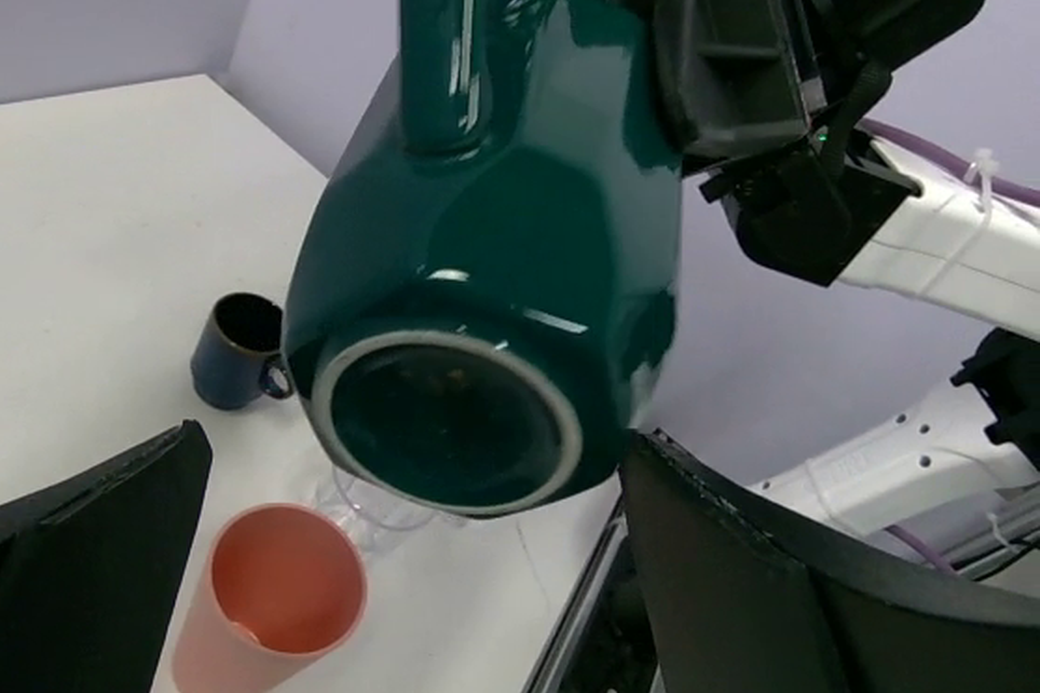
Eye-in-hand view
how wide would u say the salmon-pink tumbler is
about 3.1 inches
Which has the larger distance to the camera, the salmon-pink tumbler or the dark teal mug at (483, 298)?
the salmon-pink tumbler
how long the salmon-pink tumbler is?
about 4.7 inches
